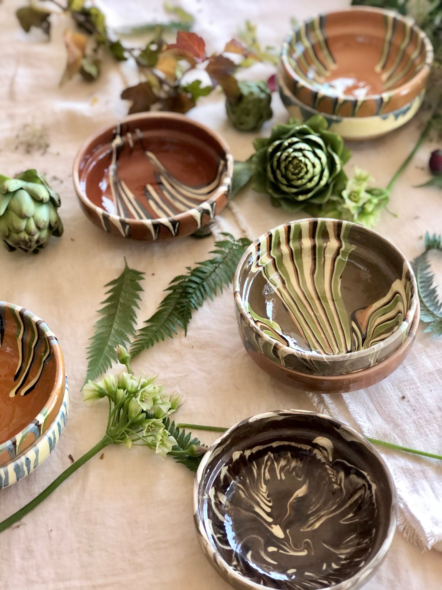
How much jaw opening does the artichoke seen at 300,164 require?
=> 90 mm
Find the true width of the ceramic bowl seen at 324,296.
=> 148 mm
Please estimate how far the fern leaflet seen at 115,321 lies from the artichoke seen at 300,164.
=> 214 mm
